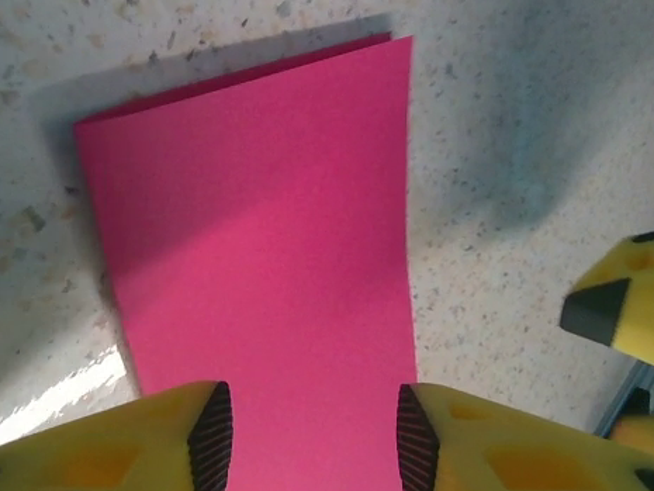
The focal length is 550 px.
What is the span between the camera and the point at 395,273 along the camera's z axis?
0.568 ft

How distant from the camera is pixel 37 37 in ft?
0.284

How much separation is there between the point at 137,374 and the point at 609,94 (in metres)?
0.274

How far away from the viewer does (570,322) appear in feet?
0.644

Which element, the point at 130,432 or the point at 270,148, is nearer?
the point at 130,432

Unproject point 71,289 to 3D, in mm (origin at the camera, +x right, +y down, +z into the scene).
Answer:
(-48, 8, 101)

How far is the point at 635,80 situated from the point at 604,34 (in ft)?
0.209

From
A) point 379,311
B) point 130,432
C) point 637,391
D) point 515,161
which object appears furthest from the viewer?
point 637,391

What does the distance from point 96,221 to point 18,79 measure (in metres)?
0.028

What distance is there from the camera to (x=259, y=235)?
0.428ft

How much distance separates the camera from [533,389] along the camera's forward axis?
29.1cm

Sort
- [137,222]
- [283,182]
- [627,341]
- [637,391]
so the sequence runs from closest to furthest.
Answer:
1. [137,222]
2. [283,182]
3. [627,341]
4. [637,391]

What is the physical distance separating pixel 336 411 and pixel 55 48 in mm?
126

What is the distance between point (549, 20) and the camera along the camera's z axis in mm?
218

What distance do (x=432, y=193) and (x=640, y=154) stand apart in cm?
23.2

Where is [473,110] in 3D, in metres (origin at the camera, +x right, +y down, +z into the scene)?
(0.051, -0.047, 0.190)

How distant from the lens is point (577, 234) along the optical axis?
0.291m

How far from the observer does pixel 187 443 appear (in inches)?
2.71

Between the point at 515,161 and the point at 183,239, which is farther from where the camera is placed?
the point at 515,161

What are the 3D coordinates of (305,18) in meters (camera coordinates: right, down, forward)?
(-0.005, -0.054, 0.127)

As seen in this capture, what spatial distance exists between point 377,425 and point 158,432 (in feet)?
0.420

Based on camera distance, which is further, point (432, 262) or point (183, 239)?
point (432, 262)

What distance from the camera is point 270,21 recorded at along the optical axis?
120mm
